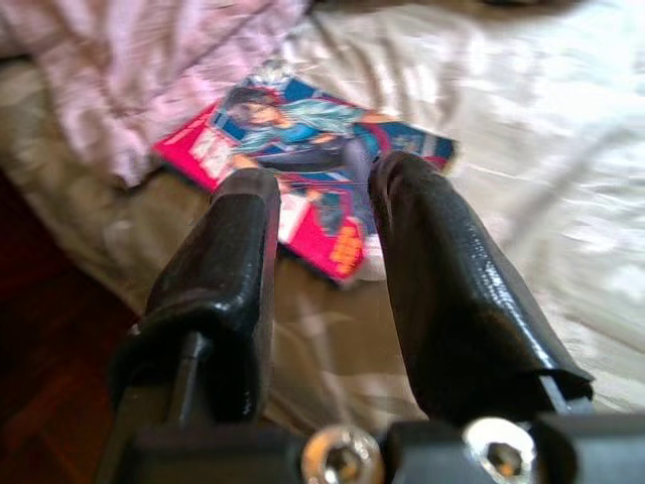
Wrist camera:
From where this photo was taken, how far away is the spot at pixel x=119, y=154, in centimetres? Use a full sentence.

The camera sees the spot at pixel x=119, y=154 at a depth of 33.3 cm.

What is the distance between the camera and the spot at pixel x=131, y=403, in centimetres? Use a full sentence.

The camera is separated from the spot at pixel x=131, y=403 by 6.8 cm.

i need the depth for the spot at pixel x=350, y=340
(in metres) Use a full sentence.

The spot at pixel x=350, y=340 appears at a camera distance of 0.264 m.

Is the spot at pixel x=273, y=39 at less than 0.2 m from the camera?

No

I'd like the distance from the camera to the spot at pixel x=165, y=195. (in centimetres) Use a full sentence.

The camera is separated from the spot at pixel x=165, y=195 by 33.7 cm.

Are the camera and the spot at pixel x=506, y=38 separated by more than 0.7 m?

No

